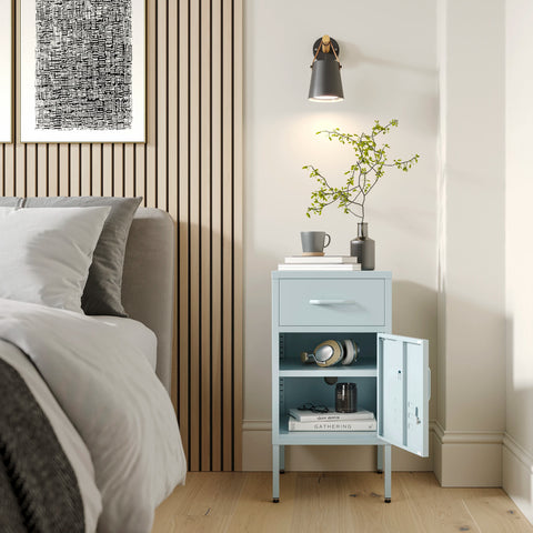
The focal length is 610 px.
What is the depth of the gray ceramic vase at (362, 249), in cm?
230.5
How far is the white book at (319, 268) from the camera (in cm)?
220.5
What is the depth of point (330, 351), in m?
2.244
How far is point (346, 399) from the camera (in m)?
2.295
